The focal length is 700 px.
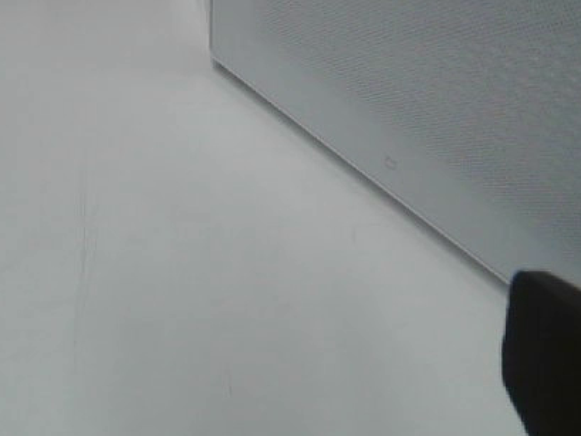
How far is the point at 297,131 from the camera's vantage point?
0.498 metres

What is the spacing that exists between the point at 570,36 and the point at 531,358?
0.758 feet

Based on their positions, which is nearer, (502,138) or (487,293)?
(502,138)

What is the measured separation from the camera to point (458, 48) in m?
0.357

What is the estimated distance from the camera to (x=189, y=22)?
56.7cm

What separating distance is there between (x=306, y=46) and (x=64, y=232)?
193 millimetres

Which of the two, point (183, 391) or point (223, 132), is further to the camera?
point (223, 132)

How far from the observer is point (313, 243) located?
43.8 cm

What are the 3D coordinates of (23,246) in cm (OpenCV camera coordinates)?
(-16.3, 1.8, 42.1)

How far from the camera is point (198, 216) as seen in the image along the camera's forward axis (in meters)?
0.444

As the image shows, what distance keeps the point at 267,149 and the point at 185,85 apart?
89 millimetres

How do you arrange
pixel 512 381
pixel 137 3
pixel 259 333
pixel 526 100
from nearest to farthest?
pixel 512 381
pixel 526 100
pixel 259 333
pixel 137 3

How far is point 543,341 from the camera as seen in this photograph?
0.375 feet

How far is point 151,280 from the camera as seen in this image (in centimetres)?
41.3

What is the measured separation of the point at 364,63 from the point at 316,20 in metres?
0.042

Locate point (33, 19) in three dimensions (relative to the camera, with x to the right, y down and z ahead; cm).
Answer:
(-21.2, -16.4, 55.6)

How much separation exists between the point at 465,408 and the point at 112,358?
187 millimetres

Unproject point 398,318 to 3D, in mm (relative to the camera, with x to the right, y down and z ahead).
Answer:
(61, 57, 411)

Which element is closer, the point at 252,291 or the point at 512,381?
the point at 512,381

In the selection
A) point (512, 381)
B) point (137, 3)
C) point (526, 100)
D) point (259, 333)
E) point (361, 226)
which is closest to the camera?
point (512, 381)

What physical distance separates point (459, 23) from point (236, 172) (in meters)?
0.182

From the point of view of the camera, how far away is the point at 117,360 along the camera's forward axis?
381 millimetres

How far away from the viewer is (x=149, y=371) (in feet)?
1.242
